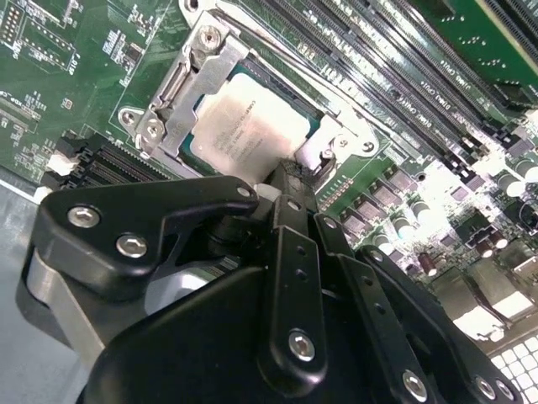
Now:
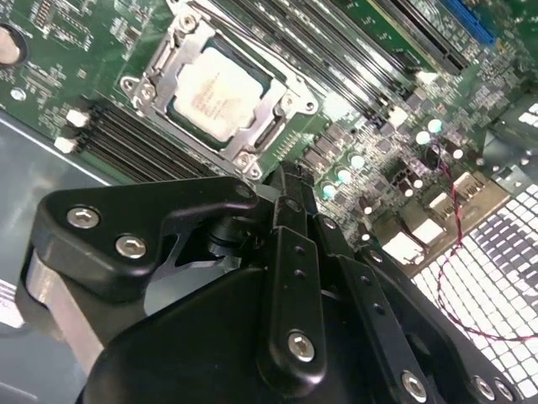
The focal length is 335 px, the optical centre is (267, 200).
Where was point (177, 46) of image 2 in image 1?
[195, 70]
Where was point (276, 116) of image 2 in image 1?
[323, 159]
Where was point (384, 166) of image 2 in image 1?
[456, 218]
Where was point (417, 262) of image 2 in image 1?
[494, 338]
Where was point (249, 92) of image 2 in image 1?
[291, 130]
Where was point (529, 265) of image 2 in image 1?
out of view
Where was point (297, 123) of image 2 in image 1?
[349, 167]
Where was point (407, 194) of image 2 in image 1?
[485, 256]
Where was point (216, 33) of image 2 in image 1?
[249, 53]
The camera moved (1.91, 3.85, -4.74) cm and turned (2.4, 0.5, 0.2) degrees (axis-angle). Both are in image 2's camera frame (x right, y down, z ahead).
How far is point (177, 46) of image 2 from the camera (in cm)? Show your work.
In image 1: (195, 70)
Lens distortion: small
Without the rotation = (195, 70) rotated by (-2.4, -0.5, -0.2) degrees = (193, 86)
Disparity in y = 86 - 46 = 40 px
Pixels from centre = 86 - 200 = -114 px
Depth = (focal length × move down - pixels from centre × move ahead) / disparity = (335 × 3.85 - (-114) × (-4.74)) / 40 = (1289.75 - 540.36) / 40 = 749.39 / 40 = 18.7 cm
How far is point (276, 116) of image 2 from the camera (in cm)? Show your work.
In image 1: (323, 159)
Lens distortion: small
Without the rotation = (323, 159) rotated by (-2.4, -0.5, -0.2) degrees = (320, 173)
Disparity in y = 173 - 116 = 57 px
Pixels from centre = 173 - 200 = -27 px
Depth = (focal length × move down - pixels from centre × move ahead) / disparity = (335 × 3.85 - (-27) × (-4.74)) / 57 = (1289.75 - 127.98) / 57 = 1161.77 / 57 = 20.4 cm
